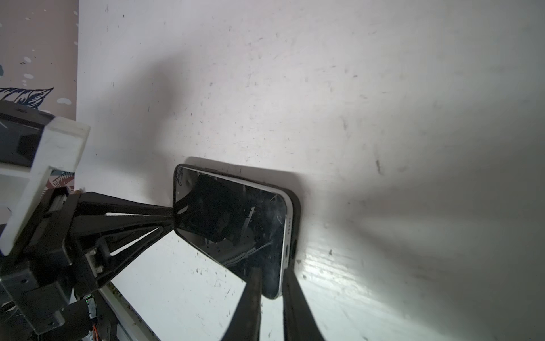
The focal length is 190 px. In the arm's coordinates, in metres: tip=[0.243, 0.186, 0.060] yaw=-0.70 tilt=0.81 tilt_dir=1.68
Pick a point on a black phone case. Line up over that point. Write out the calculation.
Black phone case: pixel (295, 212)
Spot straight below the gripper: (310, 249)
Offset right in the picture ≈ -0.008 m
Offset up in the picture ≈ 0.023 m
Picture right, in the arm's axes = (cos(yaw), sin(yaw)) = (cos(-0.70), sin(-0.70)) = (0.765, -0.644)
Picture up, in the arm's axes = (-sin(yaw), cos(yaw)) = (0.644, 0.765)
Move = offset right × picture right + offset up × picture up = -0.008 × (0.765, -0.644) + 0.023 × (0.644, 0.765) = (0.009, 0.023) m
Target = tip + move = (0.243, 0.186) + (0.009, 0.023) = (0.252, 0.209) m
Distance to move = √(0.009² + 0.023²) = 0.025 m
Lined up before the move (within 0.02 m)? 0.025 ≥ 0.02, so no
